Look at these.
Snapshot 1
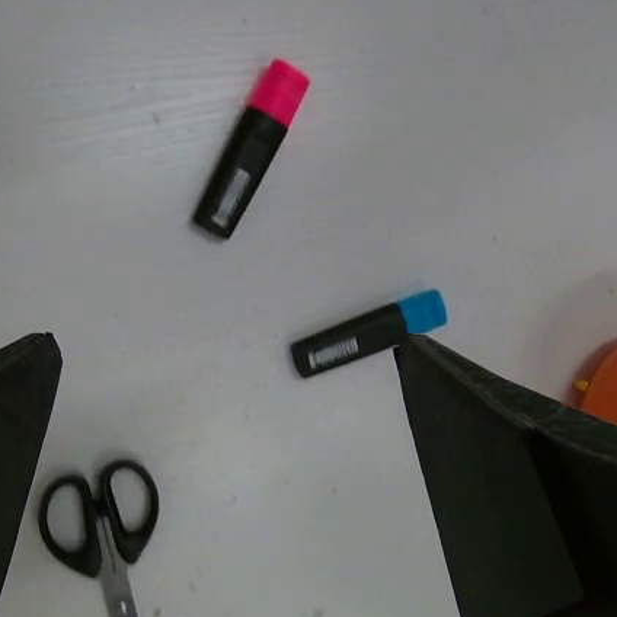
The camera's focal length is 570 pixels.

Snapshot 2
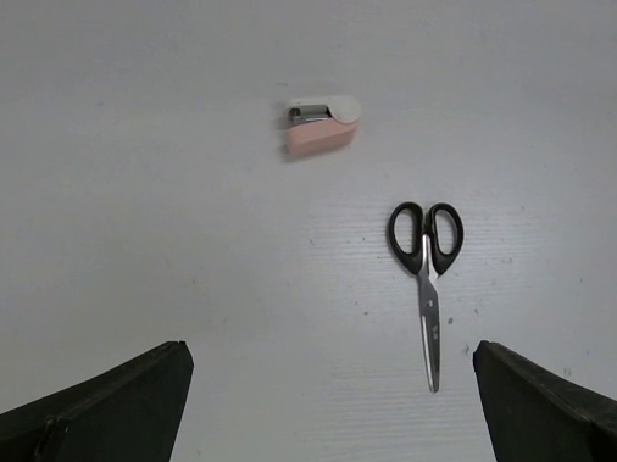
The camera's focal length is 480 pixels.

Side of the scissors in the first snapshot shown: left.
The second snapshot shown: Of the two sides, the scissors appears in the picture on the right.
